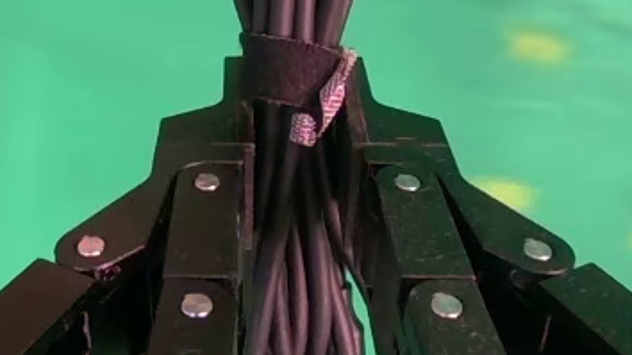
> What is the distance between the camera and the dark strap?
Options: 67 mm | 140 mm
140 mm
> Give your best guess for how wide the dark strap is. Measure in millimetres.
16 mm
